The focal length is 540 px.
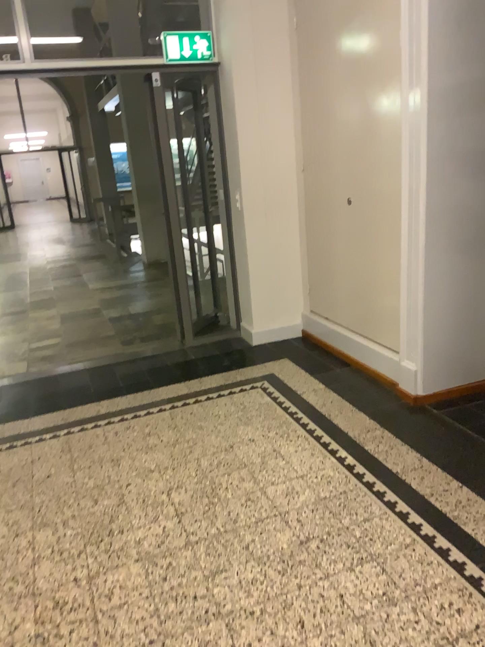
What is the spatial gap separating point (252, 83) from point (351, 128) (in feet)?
3.07

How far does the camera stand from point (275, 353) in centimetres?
419

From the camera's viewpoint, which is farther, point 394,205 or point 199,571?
point 394,205

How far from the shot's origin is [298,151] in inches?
162

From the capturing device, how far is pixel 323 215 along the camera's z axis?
3.92m

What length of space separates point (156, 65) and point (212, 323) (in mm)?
2127

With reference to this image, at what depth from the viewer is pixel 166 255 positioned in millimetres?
4363

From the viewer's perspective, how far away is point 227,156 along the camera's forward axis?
409cm

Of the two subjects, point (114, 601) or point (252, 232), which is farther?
point (252, 232)

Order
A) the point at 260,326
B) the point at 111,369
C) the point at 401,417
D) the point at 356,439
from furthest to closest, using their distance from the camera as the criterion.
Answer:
the point at 260,326, the point at 111,369, the point at 401,417, the point at 356,439

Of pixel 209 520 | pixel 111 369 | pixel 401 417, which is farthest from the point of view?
pixel 111 369

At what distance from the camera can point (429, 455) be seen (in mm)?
2625

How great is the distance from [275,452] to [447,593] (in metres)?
1.12

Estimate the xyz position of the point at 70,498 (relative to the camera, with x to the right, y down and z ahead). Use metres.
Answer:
(-0.81, 0.86, 2.54)

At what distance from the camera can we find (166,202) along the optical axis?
13.6ft

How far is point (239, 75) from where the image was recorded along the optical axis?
380 cm

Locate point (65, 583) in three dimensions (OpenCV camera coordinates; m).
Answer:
(-0.66, 1.01, 2.02)

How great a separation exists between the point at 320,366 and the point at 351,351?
241 millimetres

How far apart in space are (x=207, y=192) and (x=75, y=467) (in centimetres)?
290

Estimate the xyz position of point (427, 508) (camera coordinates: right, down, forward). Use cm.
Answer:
(78, 80, 225)

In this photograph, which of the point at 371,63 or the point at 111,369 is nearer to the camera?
the point at 371,63

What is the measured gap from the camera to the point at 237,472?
8.65ft

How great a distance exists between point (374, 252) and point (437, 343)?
27.1 inches
